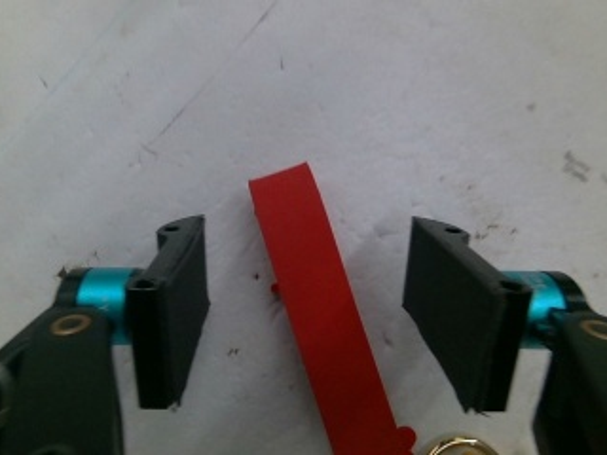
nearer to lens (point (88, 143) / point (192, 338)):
Point (192, 338)
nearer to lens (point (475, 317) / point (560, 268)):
Point (475, 317)
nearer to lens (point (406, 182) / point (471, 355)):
Point (471, 355)
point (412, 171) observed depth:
4.7 inches
